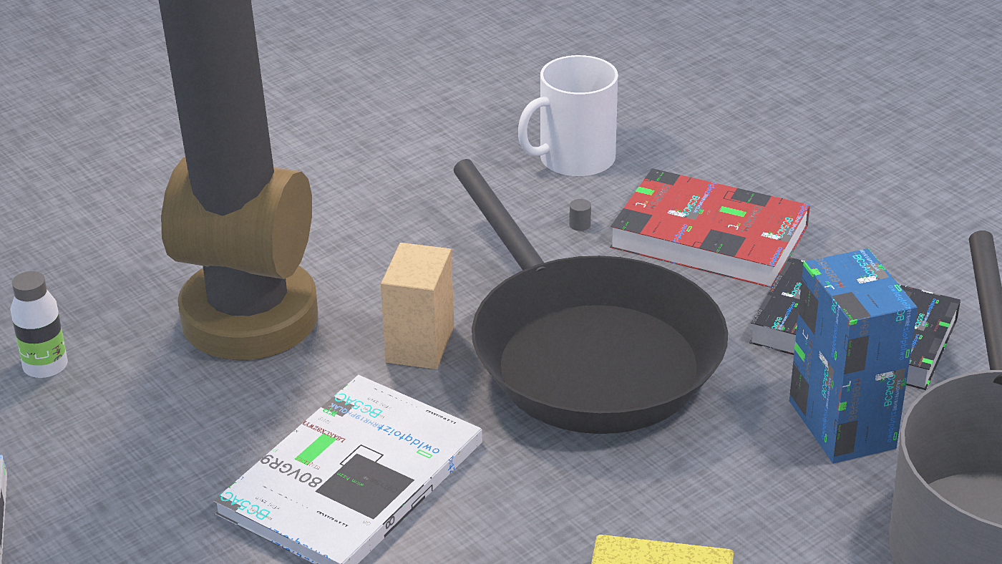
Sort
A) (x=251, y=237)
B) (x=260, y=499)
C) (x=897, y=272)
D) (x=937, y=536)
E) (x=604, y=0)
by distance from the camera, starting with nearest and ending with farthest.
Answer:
1. (x=937, y=536)
2. (x=260, y=499)
3. (x=251, y=237)
4. (x=897, y=272)
5. (x=604, y=0)

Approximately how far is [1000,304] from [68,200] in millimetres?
988

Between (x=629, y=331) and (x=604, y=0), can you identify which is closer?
(x=629, y=331)

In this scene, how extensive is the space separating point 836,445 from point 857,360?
9.4 centimetres

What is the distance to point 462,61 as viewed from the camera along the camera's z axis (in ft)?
7.362

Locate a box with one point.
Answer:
(417, 305)

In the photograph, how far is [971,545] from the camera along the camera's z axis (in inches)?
57.05

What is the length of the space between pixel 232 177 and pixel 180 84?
10.1cm

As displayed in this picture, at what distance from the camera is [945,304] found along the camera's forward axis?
180.1 cm

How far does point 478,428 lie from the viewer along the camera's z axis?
167.6 cm

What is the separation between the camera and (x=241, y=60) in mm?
1620

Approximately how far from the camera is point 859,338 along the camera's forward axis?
1575 millimetres

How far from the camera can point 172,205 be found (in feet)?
5.657

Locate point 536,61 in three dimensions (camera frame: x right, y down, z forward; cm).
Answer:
(4.3, -26.5, 224.2)

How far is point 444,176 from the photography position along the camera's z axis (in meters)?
2.041

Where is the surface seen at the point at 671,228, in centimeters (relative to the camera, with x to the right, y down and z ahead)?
(17.5, -5.5, 190.7)

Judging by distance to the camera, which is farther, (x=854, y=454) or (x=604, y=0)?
(x=604, y=0)

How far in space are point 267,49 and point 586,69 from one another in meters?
0.444
